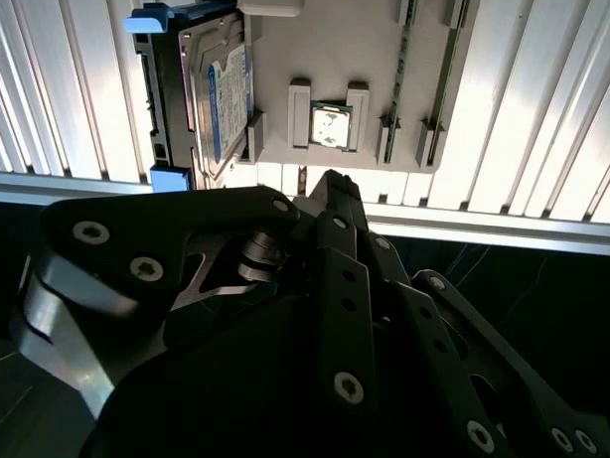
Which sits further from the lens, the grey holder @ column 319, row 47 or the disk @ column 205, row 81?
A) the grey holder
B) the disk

A

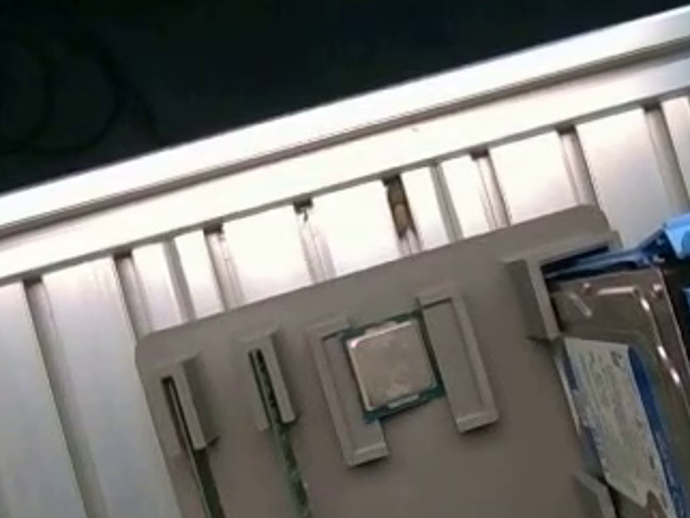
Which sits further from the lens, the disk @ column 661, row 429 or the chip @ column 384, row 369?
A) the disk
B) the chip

B

